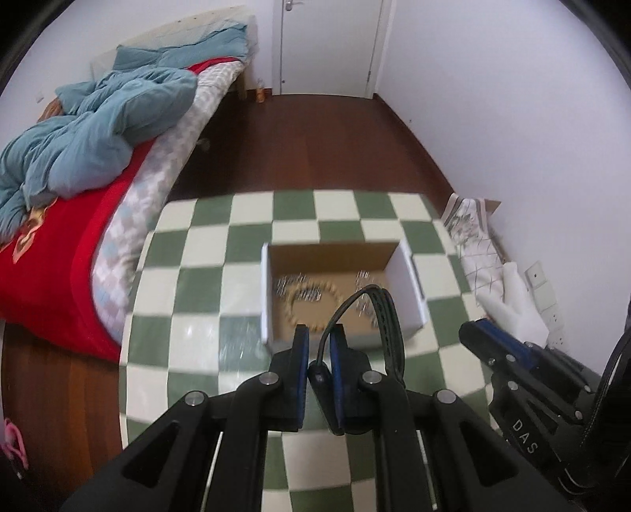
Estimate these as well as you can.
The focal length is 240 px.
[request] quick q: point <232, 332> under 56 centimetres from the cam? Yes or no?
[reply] Yes
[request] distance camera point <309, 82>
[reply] 170.7 centimetres
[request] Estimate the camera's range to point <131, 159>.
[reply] 42.3 centimetres
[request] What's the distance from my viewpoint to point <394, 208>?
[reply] 44.1 centimetres
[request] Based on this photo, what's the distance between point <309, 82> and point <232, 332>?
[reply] 224.4 centimetres
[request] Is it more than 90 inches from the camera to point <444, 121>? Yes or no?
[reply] No
